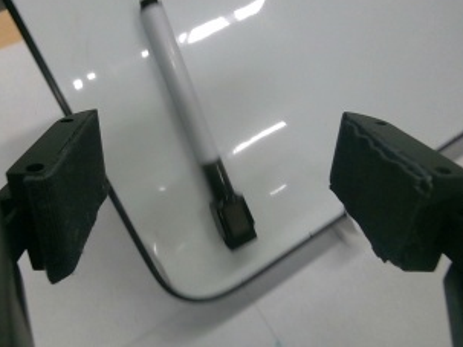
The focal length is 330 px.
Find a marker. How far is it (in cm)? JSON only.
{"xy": [228, 207], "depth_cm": 15.6}
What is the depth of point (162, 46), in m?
0.146
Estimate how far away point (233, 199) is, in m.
0.158
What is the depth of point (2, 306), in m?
0.050
